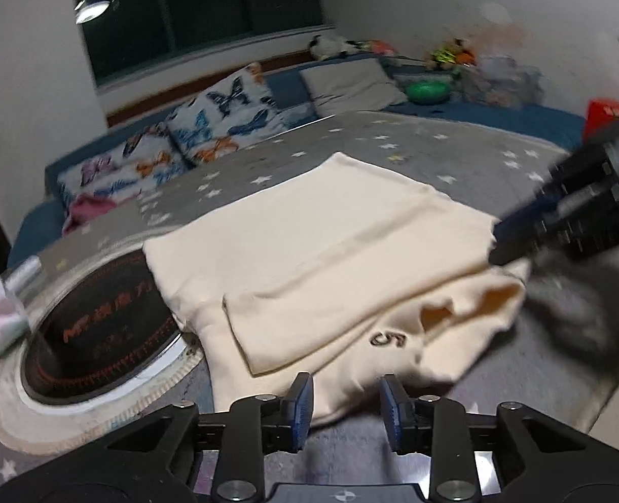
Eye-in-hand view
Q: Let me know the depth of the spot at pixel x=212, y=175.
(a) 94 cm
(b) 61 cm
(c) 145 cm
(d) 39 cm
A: (b) 61 cm
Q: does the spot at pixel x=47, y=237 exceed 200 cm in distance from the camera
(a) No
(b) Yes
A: (a) No
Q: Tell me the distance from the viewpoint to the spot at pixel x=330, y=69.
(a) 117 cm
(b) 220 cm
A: (b) 220 cm
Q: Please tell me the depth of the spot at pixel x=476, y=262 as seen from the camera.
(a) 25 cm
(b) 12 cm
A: (a) 25 cm
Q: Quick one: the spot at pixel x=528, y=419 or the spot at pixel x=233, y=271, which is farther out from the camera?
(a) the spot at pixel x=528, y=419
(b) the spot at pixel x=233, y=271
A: (b) the spot at pixel x=233, y=271
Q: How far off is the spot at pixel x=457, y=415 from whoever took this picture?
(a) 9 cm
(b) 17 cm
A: (a) 9 cm
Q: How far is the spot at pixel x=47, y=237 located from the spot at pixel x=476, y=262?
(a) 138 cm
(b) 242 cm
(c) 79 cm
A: (a) 138 cm
